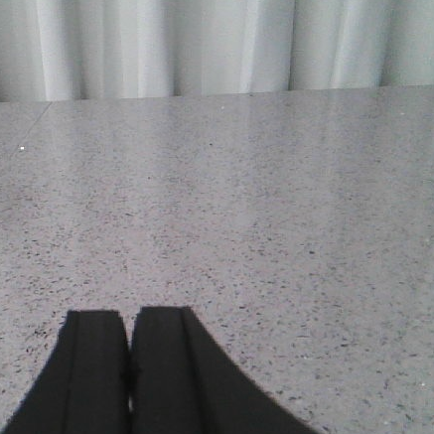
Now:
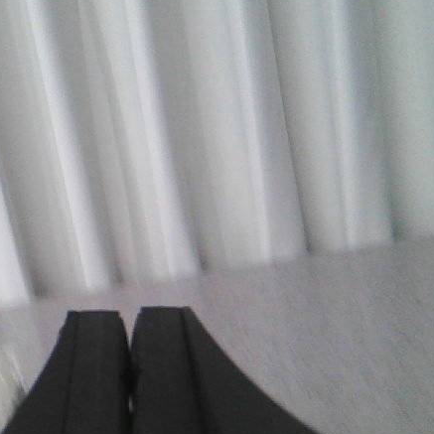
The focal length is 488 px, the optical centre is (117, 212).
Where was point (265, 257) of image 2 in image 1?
[243, 88]
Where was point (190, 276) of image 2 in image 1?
[160, 96]
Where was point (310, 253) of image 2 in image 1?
[291, 88]
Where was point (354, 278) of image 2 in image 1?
[332, 111]
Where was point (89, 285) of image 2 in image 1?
[50, 98]
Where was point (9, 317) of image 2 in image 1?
out of view
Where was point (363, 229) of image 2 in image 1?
[352, 70]
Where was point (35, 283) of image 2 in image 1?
out of view
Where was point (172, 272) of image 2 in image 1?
[141, 92]
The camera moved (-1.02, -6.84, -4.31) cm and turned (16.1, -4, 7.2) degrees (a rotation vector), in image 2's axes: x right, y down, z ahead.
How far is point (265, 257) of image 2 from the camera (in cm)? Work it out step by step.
Match in image 1: (243, 88)
Lens distortion: small
Corrected for the turn = (243, 88) rotated by (-16.1, 4, -7.2) degrees = (267, 210)
Parallax in y = 210 - 257 = -47 px
Pixels from centre = 210 - 212 = -2 px
Depth = (focal length * move down - pixels from centre * move ahead) / parallax = (488 * (-6.84) - (-2) * (-4.31)) / (-47) = (-3337.92 - 8.62) / (-47) = -3346.54 / (-47) = 71.2 cm
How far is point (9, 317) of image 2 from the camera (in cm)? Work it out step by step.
Match in image 1: out of view, so can't triangulate
Estimated depth: about 69.4 cm
